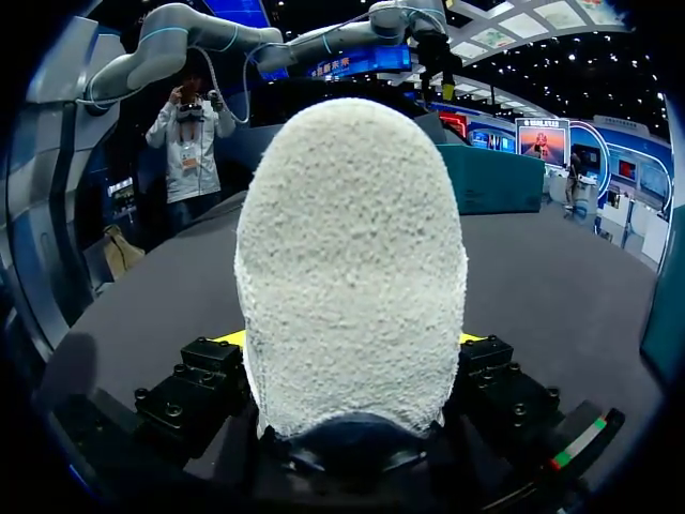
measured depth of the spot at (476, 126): 508.3 cm.
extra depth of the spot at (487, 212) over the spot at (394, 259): 36.7 cm.
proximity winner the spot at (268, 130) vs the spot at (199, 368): The spot at (199, 368).
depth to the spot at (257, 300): 5.4 cm.
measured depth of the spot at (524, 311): 14.9 cm.
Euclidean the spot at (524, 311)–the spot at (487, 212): 33.2 cm.
